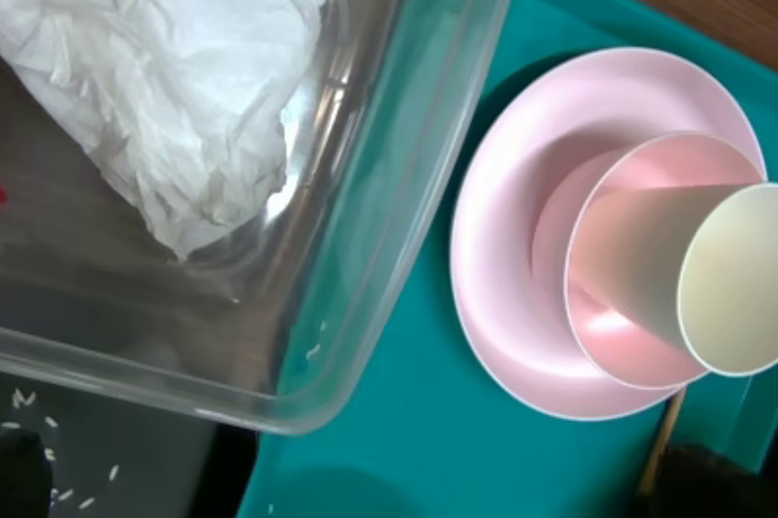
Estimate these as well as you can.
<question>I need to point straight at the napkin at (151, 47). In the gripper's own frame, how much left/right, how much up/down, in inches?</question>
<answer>2.8 in to the left and 1.4 in up</answer>
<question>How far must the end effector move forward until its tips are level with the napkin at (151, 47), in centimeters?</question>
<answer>~16.2 cm</answer>
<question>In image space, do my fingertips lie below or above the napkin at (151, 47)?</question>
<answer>below</answer>
